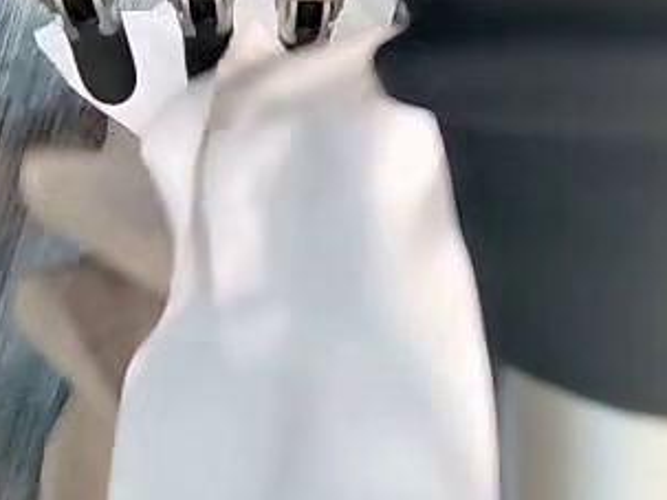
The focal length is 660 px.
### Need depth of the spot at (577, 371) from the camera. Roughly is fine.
69 millimeters

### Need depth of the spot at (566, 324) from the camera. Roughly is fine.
67 millimeters

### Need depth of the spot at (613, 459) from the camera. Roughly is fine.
69 millimeters

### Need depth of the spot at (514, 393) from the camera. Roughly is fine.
76 millimeters

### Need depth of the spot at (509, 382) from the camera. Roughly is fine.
76 millimeters

